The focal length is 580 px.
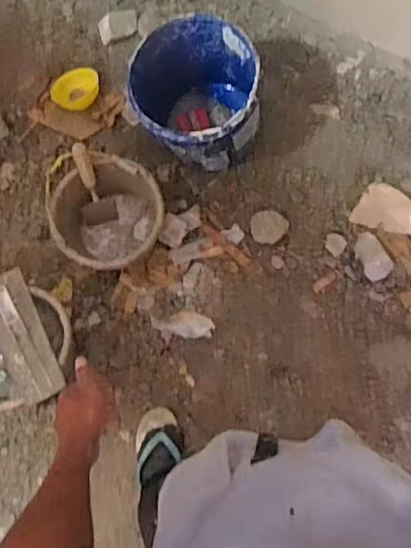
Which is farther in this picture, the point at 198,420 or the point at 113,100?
the point at 113,100

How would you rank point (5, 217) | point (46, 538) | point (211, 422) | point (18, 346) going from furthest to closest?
1. point (5, 217)
2. point (211, 422)
3. point (18, 346)
4. point (46, 538)

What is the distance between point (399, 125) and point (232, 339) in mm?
717

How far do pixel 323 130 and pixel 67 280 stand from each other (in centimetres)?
76.0

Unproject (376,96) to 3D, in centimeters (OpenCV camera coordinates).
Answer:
(46.8, -48.4, 151.5)

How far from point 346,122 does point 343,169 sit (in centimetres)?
12.9

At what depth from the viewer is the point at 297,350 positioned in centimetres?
138.4

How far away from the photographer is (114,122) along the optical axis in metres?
1.540

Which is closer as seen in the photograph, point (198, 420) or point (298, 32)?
point (198, 420)

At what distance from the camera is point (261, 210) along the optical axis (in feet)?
4.828

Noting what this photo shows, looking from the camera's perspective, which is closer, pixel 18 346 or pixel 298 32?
pixel 18 346

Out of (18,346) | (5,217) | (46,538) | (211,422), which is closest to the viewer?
(46,538)

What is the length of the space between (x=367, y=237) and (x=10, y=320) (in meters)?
0.849

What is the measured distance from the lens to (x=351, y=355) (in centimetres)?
137.3

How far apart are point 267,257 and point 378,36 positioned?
653 millimetres

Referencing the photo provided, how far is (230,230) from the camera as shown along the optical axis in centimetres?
146.7

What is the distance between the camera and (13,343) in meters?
1.210

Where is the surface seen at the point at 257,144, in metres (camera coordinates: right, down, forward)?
(0.142, -0.353, 1.529)

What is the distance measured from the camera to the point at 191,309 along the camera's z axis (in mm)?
1415

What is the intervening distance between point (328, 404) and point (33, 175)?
3.023 feet

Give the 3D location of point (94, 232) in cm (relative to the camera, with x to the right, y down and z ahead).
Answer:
(-27.3, -10.8, 143.0)

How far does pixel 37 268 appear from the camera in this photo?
1457 mm

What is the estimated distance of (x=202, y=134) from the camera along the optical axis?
120.1cm
